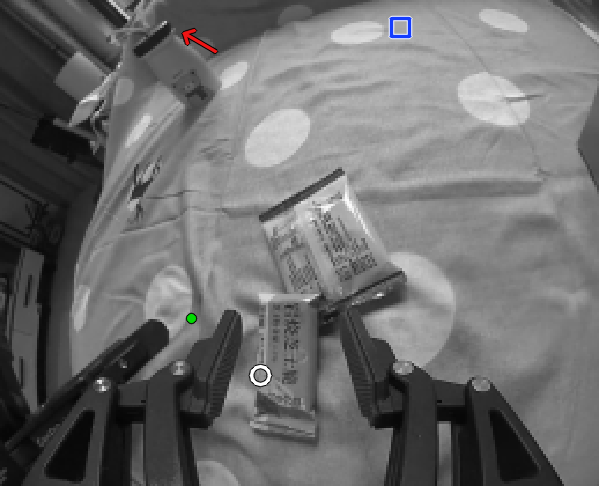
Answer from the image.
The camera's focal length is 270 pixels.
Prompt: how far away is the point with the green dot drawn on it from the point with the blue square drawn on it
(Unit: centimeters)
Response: 38.3 centimetres

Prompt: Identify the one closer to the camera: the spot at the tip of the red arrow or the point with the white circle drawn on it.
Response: the point with the white circle drawn on it

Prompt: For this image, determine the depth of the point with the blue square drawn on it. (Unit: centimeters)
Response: 23.3 centimetres

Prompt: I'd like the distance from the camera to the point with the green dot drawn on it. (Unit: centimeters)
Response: 20.0 centimetres

